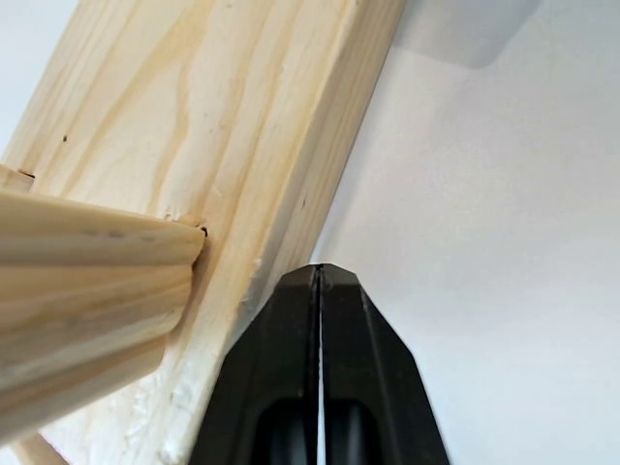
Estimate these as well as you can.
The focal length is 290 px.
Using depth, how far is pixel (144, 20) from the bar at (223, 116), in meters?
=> Approx. 0.074 m
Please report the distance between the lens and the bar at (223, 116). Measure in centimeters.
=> Approx. 10.3 cm
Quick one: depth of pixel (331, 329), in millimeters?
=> Approx. 64 mm
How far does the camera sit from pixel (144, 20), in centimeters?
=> Approx. 12.9 cm
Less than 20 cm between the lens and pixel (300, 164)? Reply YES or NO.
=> YES
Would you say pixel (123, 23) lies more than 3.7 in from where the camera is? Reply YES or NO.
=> YES
